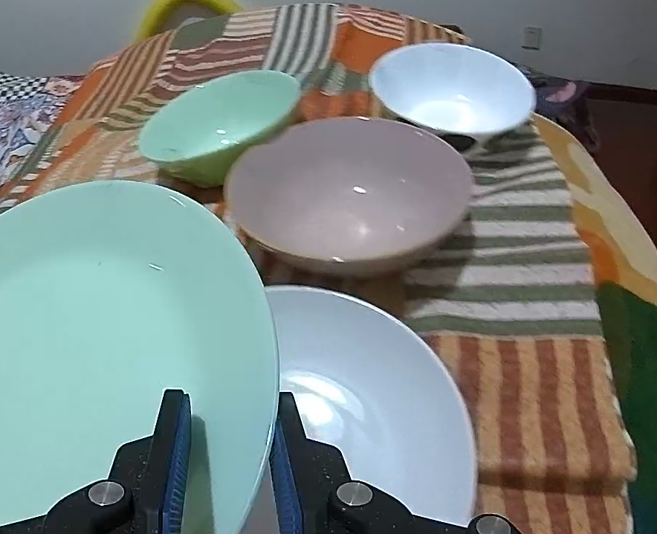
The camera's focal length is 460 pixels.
Prompt: At which pixel can you see a white plate, and how far away, in centimeters?
Response: [369, 419], 22.0 centimetres

Prompt: How far off is the surface at [462, 465] from whoever took this picture? Tell me briefly.
Response: It's roughly 19.4 centimetres from the lens.

Prompt: How far does the camera sit from the white bowl at [450, 96]? Tell me briefly.
Response: That's 41.5 centimetres.

Prompt: Please tell me the depth of the green bowl at [220, 122] as seen from the camera. Tell me briefly.
Response: Estimated at 40.4 centimetres.

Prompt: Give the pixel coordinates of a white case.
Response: I don't see the white case anywhere in the frame.

Prompt: Report the depth value at the mint green plate at [71, 375]. Tell me briefly.
Response: 13.2 centimetres, roughly.

